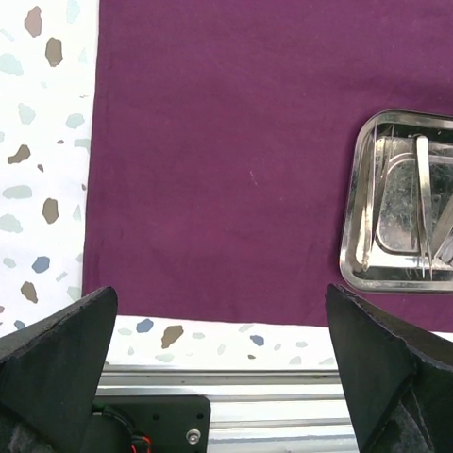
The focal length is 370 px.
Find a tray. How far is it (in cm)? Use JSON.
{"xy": [354, 236], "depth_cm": 33.4}
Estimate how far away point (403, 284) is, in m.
0.35
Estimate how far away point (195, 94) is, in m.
0.29
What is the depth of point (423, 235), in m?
0.35
